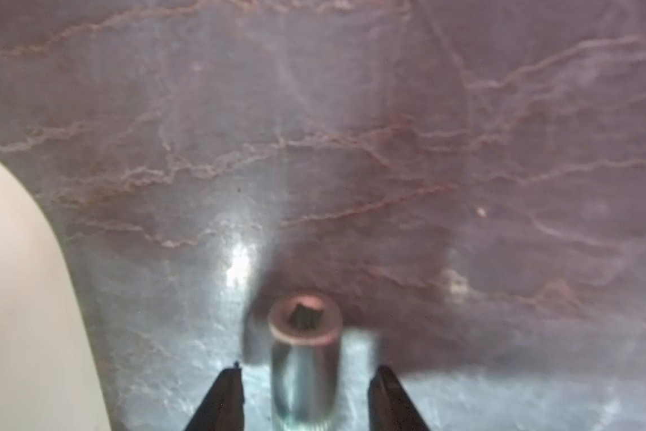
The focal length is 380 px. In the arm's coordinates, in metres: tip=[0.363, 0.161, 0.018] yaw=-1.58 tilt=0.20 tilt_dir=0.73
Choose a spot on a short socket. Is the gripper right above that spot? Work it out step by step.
Short socket: at (305, 315)
Going straight down, the gripper lands at: (302, 395)
Gap right in the image: about 0.001 m
Gap up in the image: about 0.022 m
Image right, in the arm's axes = (cos(yaw), sin(yaw)) = (cos(-1.58), sin(-1.58)) = (-0.009, -1.000)
Image up, in the arm's axes = (-sin(yaw), cos(yaw)) = (1.000, -0.009)
Move = gap right * image right + gap up * image up = 0.001 * (-0.009, -1.000) + 0.022 * (1.000, -0.009) = (0.022, -0.001) m
New position = tip + move = (0.363, 0.161) + (0.022, -0.001) = (0.385, 0.160) m
Distance to move = sqrt(0.022^2 + (-0.001)^2) = 0.022 m
Lined up (within 0.02 m)? 0.022 >= 0.02, so no
